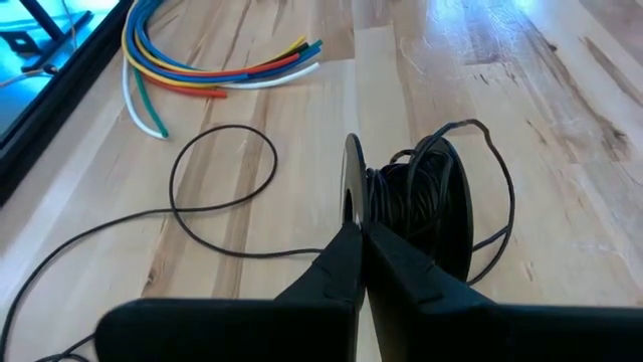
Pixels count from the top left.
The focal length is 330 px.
Prompt: What's the camera depth reading for the spot at pixel 570,177? Answer in a sentence.
Response: From the viewpoint of this photo, the spot at pixel 570,177 is 19.9 cm away.

Prompt: Please report the distance between the lens and the spot at pixel 202,132. Answer in a sentence.
Response: The camera's distance to the spot at pixel 202,132 comes out to 26.7 cm.

Prompt: Which is nearest the camera out of the spot at pixel 441,19 and the spot at pixel 551,243? Answer in a sentence.
Response: Between the spot at pixel 441,19 and the spot at pixel 551,243, the one closer to the camera is the spot at pixel 551,243.

Prompt: Camera distance of the spot at pixel 607,280? Answer in a sentence.
Response: The estimated depth of the spot at pixel 607,280 from the camera is 16.1 cm.

Prompt: Please compute the straight-line distance between the spot at pixel 202,132 and the spot at pixel 570,177. Answer in a sentence.
Response: From the spot at pixel 202,132 to the spot at pixel 570,177 it is 26.5 cm.

Prompt: For this image, determine the depth of the spot at pixel 245,202. Answer in a sentence.
Response: Seen from the camera, the spot at pixel 245,202 lies at a depth of 21.9 cm.

Prompt: So how far away from us is the spot at pixel 255,232 in this picture? Answer in a sentence.
Response: From where the picture was taken, the spot at pixel 255,232 is about 20.4 cm away.

